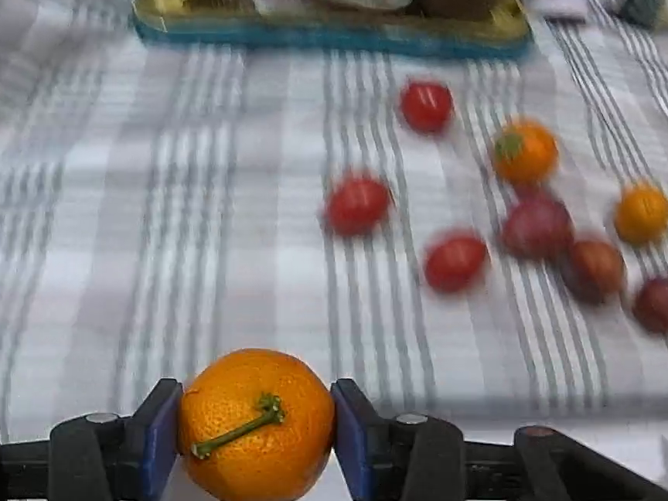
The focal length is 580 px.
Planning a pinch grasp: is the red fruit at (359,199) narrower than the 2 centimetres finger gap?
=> No.
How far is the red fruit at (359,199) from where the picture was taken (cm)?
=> 29.0 centimetres.
